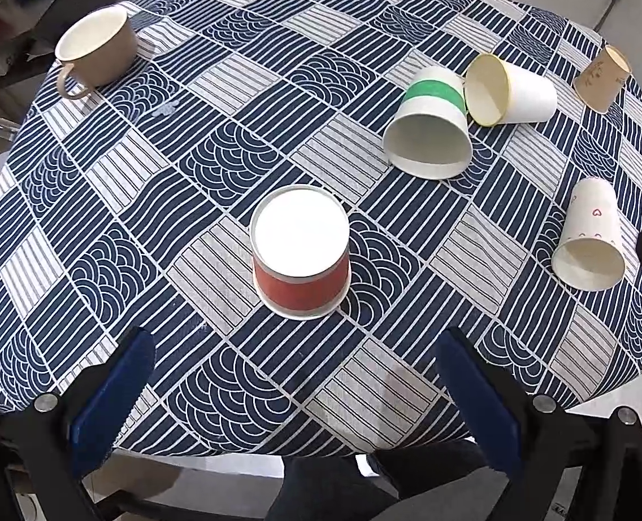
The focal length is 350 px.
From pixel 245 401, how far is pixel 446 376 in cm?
17.3

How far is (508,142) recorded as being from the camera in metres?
0.314

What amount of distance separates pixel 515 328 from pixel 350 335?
0.142m

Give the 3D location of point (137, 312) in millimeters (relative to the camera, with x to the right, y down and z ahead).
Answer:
(-147, 45, 251)

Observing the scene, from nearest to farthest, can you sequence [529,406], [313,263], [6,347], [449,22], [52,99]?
[529,406] < [313,263] < [6,347] < [52,99] < [449,22]

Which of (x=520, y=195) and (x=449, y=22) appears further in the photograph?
(x=449, y=22)

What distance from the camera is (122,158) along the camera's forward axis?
29.2 centimetres

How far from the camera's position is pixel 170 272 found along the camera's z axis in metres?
0.263

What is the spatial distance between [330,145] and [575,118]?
1.099ft

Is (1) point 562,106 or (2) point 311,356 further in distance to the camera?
(1) point 562,106

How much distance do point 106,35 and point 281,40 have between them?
0.688ft

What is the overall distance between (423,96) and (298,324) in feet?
0.667

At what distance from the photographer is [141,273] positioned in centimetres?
26.1

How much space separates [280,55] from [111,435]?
1.244 ft

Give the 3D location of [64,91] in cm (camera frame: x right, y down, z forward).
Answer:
(-27.6, -18.0, 26.8)

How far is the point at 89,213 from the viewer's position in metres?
0.275

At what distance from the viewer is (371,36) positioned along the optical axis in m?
0.353

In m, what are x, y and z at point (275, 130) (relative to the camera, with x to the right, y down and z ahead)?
(-0.041, -0.121, 0.305)

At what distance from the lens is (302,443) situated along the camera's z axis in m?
0.229

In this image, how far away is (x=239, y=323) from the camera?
254mm

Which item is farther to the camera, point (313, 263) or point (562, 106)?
point (562, 106)

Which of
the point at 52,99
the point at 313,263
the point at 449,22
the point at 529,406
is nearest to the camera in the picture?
the point at 529,406

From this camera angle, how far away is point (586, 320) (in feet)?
0.854
